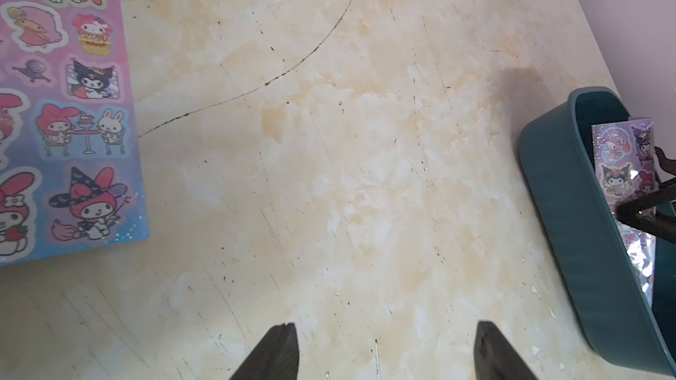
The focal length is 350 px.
1. If I poke the box seen at (570,215) on its left side, will it slide toward the centre of the photo?
No
2. Which side of the box seen at (570,215) would you tap to send it toward the middle of the picture, left or right?
Right
